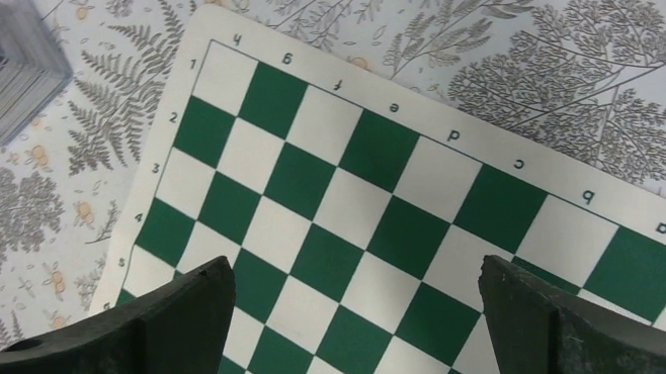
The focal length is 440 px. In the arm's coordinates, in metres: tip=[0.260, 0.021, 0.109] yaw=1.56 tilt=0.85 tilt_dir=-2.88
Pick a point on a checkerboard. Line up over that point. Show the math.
Checkerboard: at (318, 176)
Going straight down, the gripper lands at: (413, 232)
Gap right in the picture ≈ -0.057 m
Gap up in the picture ≈ 0.032 m
Picture right, in the arm's axes = (cos(yaw), sin(yaw)) = (cos(1.56), sin(1.56)) = (0.011, 1.000)
Picture up, in the arm's axes = (-sin(yaw), cos(yaw)) = (-1.000, 0.011)
Move = gap right · picture right + gap up · picture up = -0.057 · (0.011, 1.000) + 0.032 · (-1.000, 0.011) = (-0.033, -0.057) m
New position = tip + move = (0.260, 0.021) + (-0.033, -0.057) = (0.227, -0.036) m
Length of the move = √((-0.033)² + (-0.057)²) = 0.066 m
Already lined up (within 0.02 m)? 0.066 ≥ 0.02, so no
